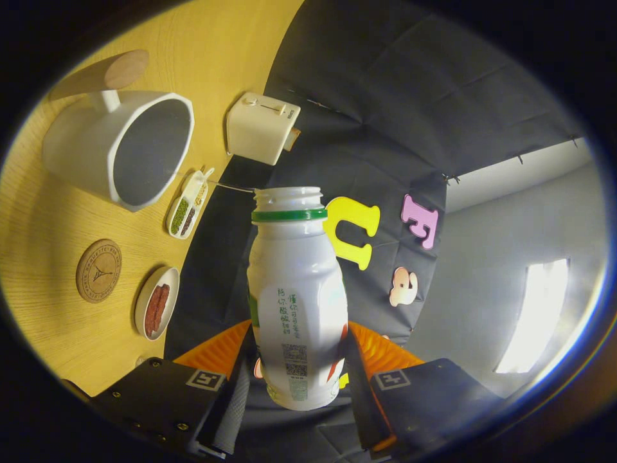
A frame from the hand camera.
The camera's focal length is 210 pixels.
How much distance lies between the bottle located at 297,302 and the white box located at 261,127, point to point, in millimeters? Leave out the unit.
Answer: 517
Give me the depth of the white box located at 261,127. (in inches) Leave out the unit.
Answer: 18.2
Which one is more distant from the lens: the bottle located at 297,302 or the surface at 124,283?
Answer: surface at 124,283
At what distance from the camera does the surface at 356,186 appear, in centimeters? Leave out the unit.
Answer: 94.9
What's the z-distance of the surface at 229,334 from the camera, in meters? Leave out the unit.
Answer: 0.106
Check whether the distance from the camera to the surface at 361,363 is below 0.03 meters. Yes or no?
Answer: No.
